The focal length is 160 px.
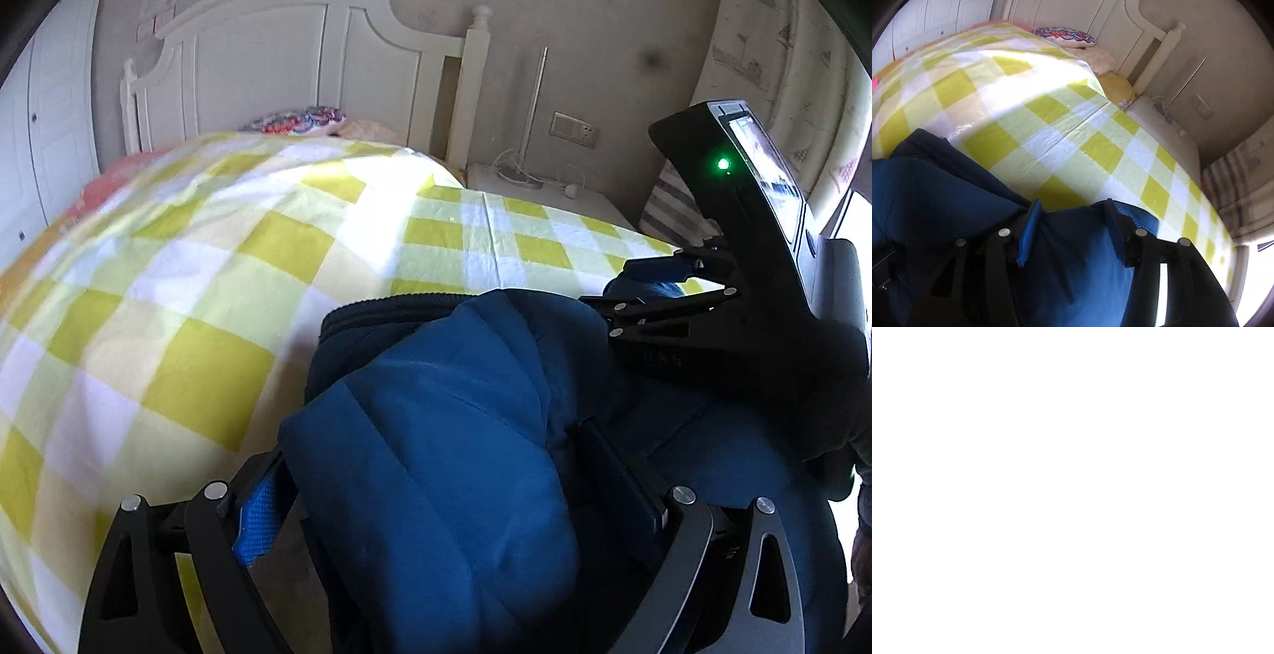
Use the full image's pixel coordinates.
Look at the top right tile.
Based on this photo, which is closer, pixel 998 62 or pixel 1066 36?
pixel 998 62

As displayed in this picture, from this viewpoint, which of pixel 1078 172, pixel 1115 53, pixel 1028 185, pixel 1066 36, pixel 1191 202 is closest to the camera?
pixel 1028 185

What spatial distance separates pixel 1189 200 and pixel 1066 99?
0.354m

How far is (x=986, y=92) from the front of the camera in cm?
21.4

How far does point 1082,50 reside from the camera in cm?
66.4

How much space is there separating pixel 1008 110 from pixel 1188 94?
981 mm

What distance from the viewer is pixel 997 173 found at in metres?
0.181

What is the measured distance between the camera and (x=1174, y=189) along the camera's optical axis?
0.278m

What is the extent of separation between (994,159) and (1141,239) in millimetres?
189

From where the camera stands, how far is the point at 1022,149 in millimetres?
210

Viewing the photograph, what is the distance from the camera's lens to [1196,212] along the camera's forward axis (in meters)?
0.271

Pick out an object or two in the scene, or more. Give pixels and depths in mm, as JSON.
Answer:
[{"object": "jacket", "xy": [1073, 264], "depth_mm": 87}]

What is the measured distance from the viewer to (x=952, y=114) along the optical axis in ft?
0.586

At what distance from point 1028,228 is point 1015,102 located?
237mm

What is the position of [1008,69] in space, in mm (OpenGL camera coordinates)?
(-124, 185, -238)

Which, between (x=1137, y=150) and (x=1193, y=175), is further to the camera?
(x=1193, y=175)

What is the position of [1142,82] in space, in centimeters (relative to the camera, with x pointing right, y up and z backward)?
(43.0, 52.4, -80.0)

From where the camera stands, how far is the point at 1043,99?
0.276 metres
